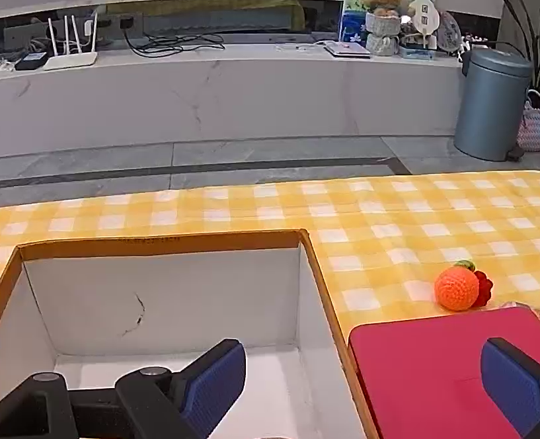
Locate an open box with one point.
(162, 311)
How far is the yellow checked cloth seen at (493, 218) from me, looking through this camera?
56cm
